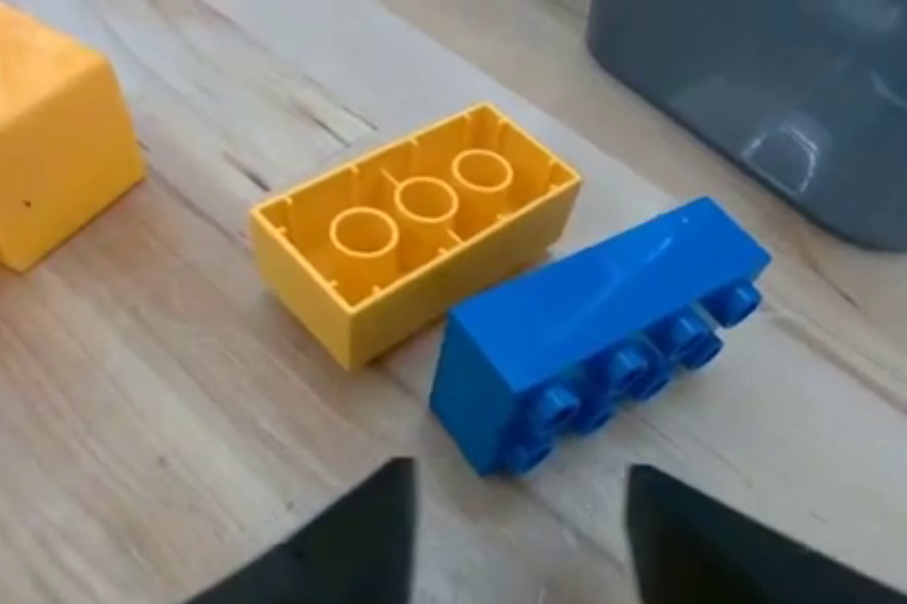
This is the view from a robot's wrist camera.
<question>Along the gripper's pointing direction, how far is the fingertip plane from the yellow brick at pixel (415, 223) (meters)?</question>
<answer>0.041 meters</answer>
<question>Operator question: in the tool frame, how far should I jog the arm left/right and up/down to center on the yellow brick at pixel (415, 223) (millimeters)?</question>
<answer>20 millimeters to the left, 37 millimeters up</answer>
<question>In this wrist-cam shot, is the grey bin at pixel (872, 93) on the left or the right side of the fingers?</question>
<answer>right</answer>
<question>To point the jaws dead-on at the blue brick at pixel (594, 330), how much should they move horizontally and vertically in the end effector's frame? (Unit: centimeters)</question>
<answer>1.2 centimeters to the right, 2.3 centimeters up</answer>
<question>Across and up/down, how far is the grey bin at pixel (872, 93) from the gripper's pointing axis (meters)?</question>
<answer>0.085 meters to the right, 0.063 meters up</answer>
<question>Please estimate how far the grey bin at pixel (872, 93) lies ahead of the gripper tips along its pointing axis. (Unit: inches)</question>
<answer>2.9 inches</answer>
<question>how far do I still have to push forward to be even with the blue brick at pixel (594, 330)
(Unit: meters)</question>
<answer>0.013 meters</answer>
